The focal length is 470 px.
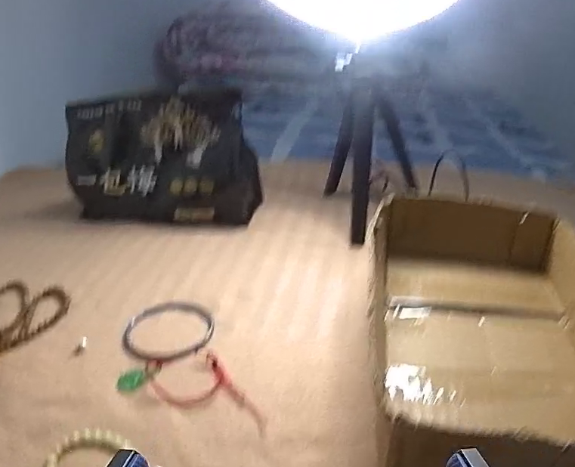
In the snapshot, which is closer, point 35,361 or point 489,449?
point 489,449

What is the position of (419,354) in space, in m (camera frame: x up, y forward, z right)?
(-0.081, 0.302, 0.091)

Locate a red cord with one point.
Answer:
[195,382]

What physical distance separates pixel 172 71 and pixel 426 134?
73.5 cm

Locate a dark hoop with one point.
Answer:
(168, 332)

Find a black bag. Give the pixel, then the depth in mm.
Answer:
(165, 167), 503 mm

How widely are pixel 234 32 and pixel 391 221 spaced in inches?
37.70

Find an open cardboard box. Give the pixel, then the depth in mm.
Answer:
(502,344), 308 mm

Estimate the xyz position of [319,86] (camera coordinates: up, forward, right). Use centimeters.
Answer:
(39.9, 121.1, 8.2)

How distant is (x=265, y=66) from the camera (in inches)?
47.37

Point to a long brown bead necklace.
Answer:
(19, 309)

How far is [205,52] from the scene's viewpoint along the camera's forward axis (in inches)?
46.98

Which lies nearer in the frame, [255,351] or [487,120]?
[255,351]

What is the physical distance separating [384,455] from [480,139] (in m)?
0.819

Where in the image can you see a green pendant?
[130,382]

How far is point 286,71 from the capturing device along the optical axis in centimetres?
120.5

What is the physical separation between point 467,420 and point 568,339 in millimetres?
131

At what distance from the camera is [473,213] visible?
394 millimetres

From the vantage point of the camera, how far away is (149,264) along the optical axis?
440 millimetres

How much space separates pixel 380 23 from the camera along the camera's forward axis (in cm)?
41.7

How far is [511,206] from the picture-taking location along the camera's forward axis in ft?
1.260

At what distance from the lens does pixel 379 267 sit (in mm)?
344

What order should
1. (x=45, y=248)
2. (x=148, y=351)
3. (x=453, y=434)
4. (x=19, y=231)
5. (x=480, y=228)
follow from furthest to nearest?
1. (x=19, y=231)
2. (x=45, y=248)
3. (x=480, y=228)
4. (x=148, y=351)
5. (x=453, y=434)
